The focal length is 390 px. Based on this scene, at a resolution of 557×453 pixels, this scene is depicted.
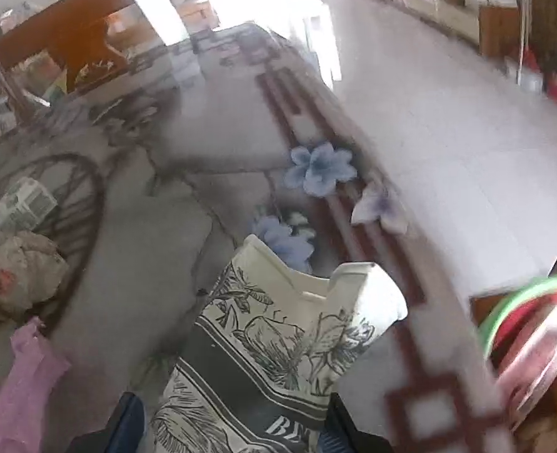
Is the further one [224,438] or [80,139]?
[80,139]

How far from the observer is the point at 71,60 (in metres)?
0.642

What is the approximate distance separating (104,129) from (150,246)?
25.3 centimetres

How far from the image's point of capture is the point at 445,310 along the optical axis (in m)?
0.196

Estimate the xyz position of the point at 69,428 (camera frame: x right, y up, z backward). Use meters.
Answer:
(-0.128, -0.120, -0.185)

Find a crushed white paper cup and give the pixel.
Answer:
(266, 386)

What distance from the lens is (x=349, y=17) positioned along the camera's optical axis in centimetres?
267.6

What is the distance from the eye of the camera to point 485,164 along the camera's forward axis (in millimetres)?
1340

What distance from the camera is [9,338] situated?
24.6 cm

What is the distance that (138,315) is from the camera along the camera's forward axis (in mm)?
236

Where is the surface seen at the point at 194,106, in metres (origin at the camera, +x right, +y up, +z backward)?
(-0.092, 0.142, -0.422)

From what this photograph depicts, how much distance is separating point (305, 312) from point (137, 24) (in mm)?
742

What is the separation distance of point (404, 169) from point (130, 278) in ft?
4.204

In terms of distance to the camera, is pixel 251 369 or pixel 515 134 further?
pixel 515 134

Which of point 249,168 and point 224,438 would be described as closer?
point 224,438

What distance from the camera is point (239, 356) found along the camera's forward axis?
11.2cm

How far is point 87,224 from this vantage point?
12.46 inches

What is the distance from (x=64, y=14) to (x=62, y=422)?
0.725 m
